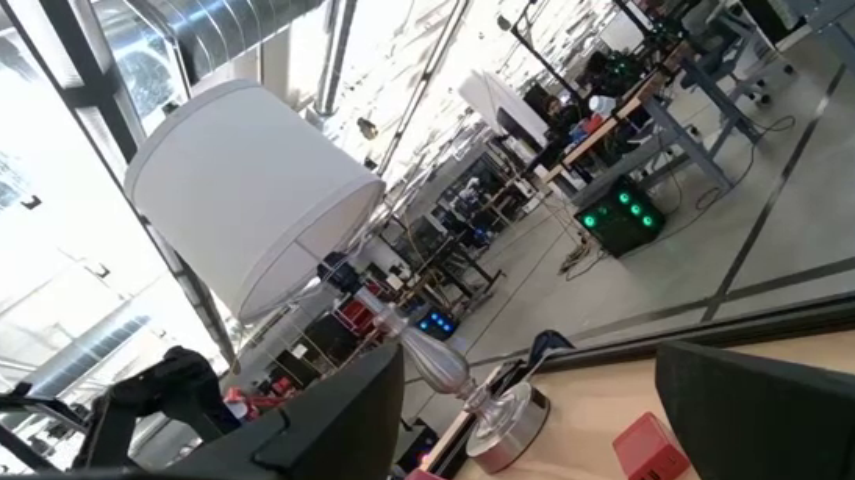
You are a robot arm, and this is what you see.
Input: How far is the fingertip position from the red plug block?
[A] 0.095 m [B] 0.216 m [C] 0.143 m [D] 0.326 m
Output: [D]
